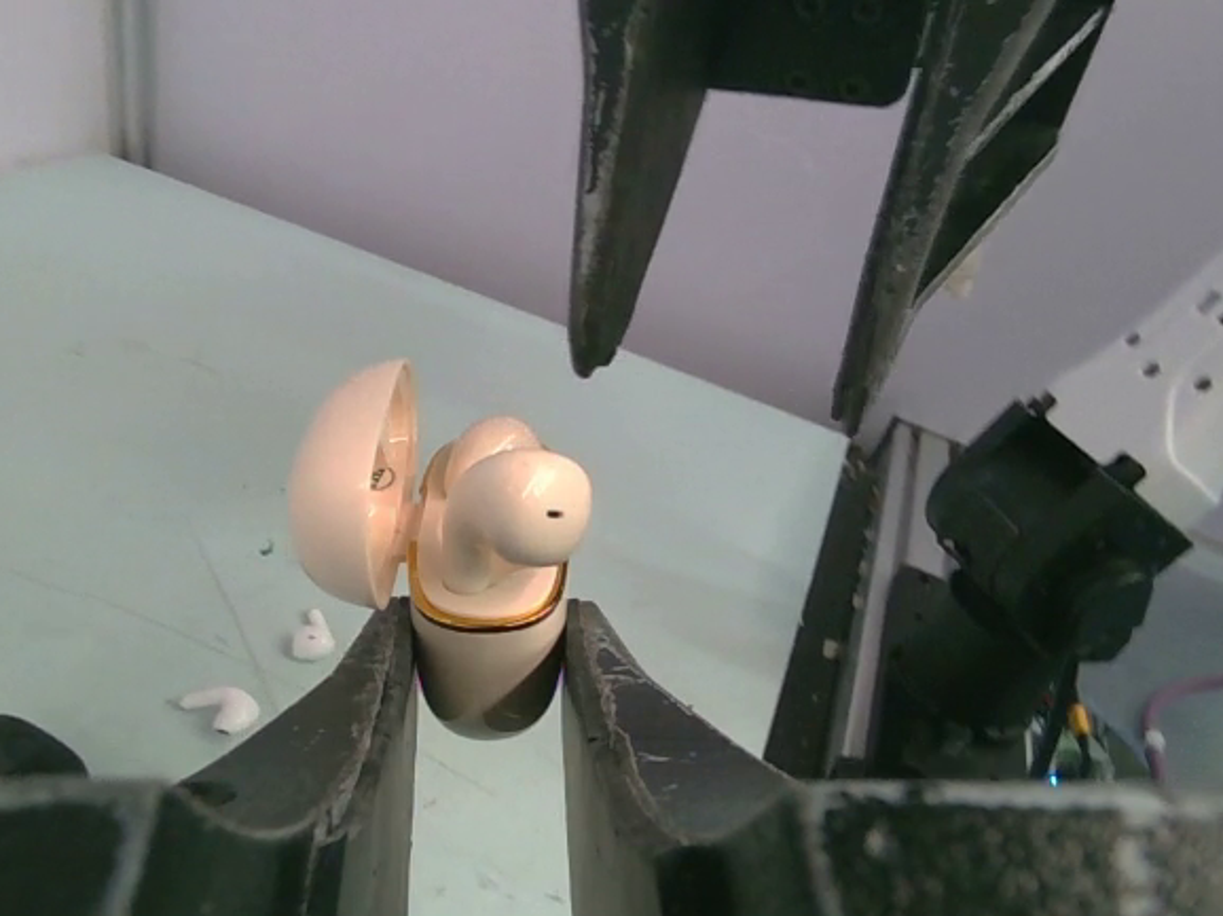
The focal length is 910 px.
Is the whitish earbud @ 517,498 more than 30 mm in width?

no

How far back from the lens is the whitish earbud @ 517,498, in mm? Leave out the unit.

111

